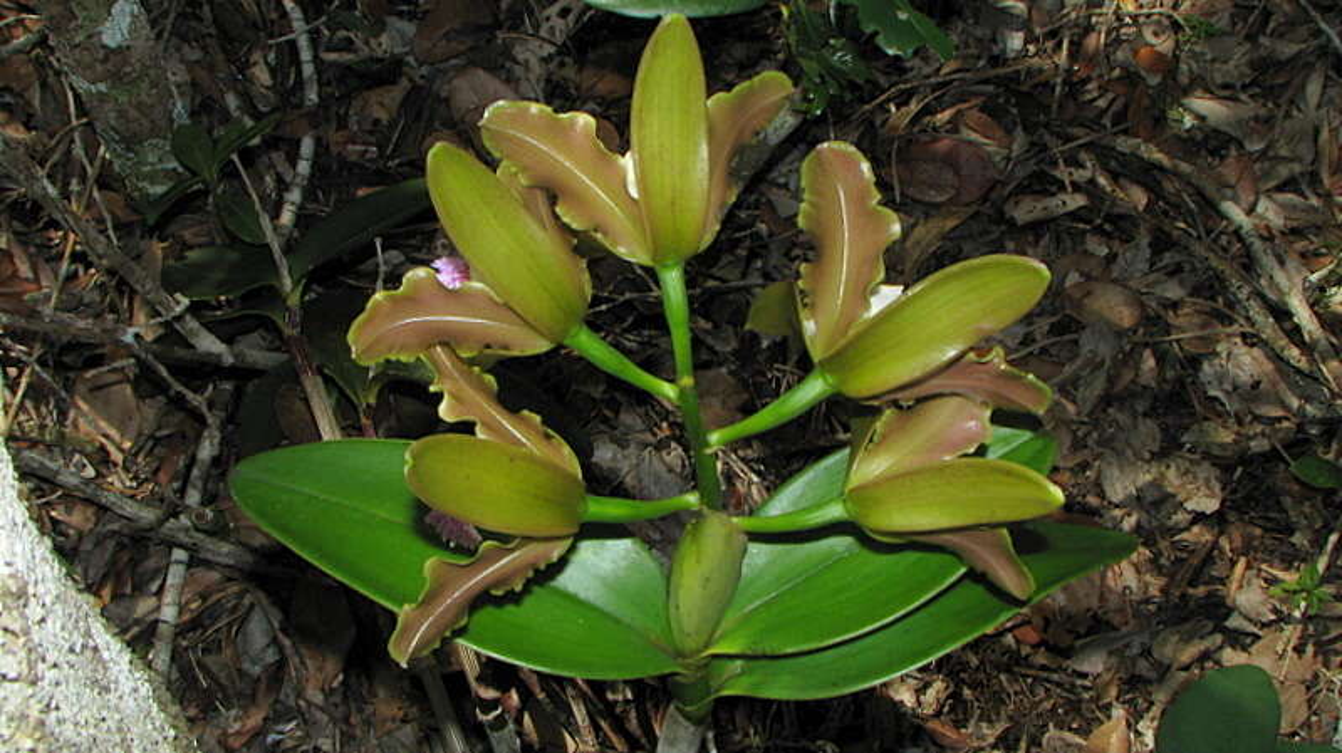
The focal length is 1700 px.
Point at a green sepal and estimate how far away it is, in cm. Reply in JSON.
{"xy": [670, 143], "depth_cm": 29.6}
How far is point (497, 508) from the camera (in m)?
0.291
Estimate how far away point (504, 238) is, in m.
0.296
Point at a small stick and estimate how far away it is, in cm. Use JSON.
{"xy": [183, 554], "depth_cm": 43.3}
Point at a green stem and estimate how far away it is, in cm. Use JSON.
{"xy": [686, 383], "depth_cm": 31.4}
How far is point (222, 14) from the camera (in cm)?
50.8
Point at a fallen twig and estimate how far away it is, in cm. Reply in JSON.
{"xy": [145, 517], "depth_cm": 42.4}
